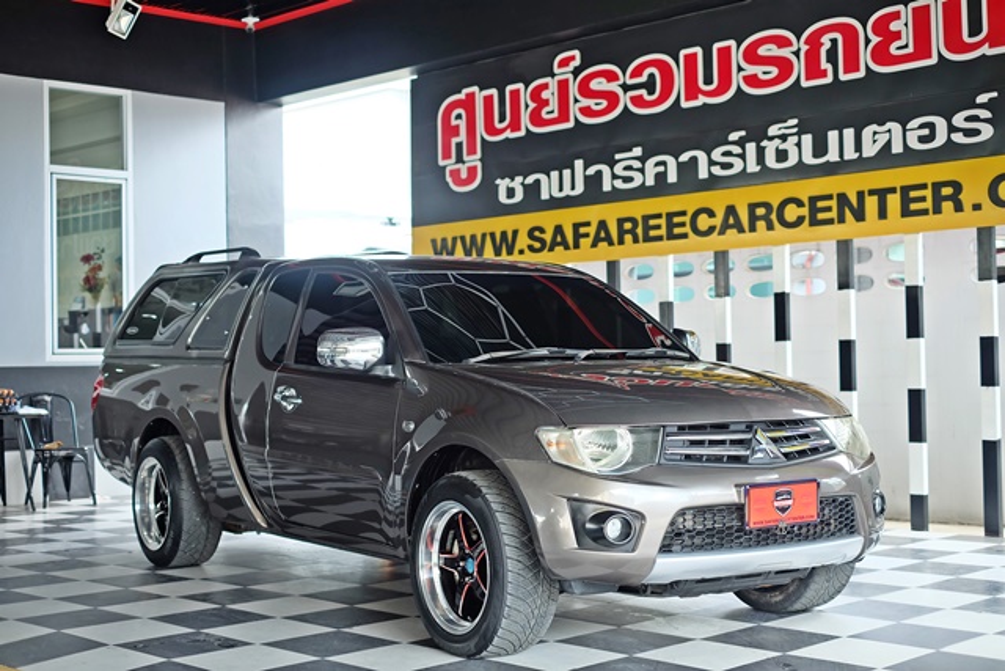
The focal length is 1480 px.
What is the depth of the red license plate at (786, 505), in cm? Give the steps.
Opposite edges: (745, 508), (819, 501)
Physical size ≈ 26.8 cm
Size in pixels = √((819 − 745)² + (508 − 501)²) = 74 px
Depth = focal length × physical size ÷ size in pixels = 1480 × 26.8 ÷ 74 = 536.0 cm
